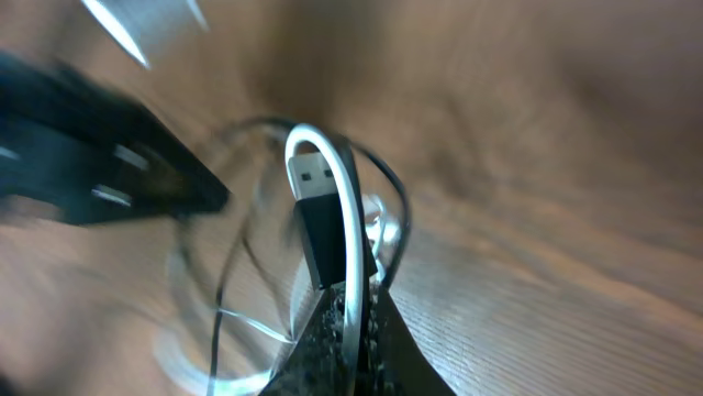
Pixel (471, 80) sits 9.8 in from the camera.
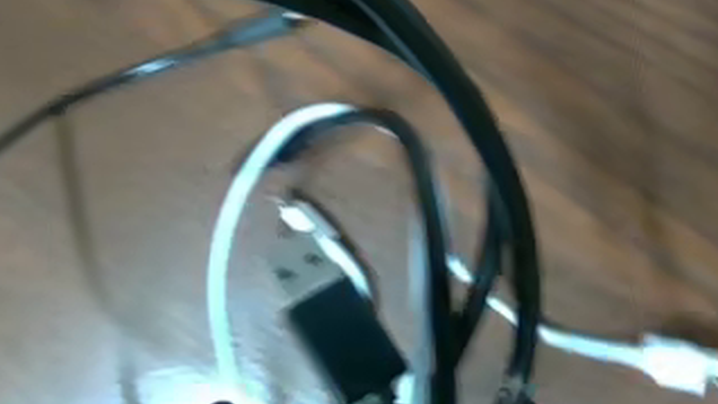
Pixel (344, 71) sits 9.9 in from the camera.
